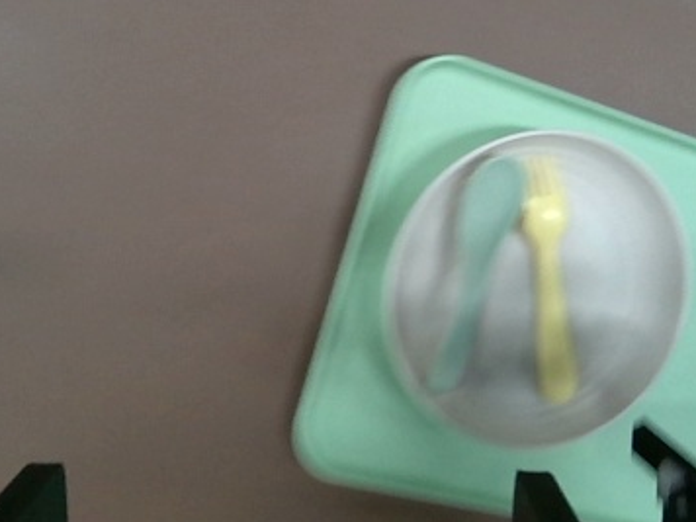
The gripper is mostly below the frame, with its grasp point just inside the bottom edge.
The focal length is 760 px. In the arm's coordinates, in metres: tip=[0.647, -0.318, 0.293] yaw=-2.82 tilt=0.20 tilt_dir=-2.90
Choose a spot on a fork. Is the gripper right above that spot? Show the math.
Fork: pixel (548, 216)
Where the gripper would land: (224, 285)
Offset right in the picture ≈ 0.193 m
Offset up in the picture ≈ 0.035 m
Picture right, in the arm's axes = (cos(yaw), sin(yaw)) = (cos(-2.82), sin(-2.82)) = (-0.949, -0.316)
Picture up, in the arm's axes = (-sin(yaw), cos(yaw)) = (0.316, -0.949)
Move = offset right × picture right + offset up × picture up = 0.193 × (-0.949, -0.316) + 0.035 × (0.316, -0.949) = (-0.172, -0.094) m
Goal = tip + move = (0.647, -0.318) + (-0.172, -0.094) = (0.475, -0.412) m
Length of the move = √((-0.172)² + (-0.094)²) = 0.196 m
Lined up (within 0.02 m)? 0.196 ≥ 0.02, so no
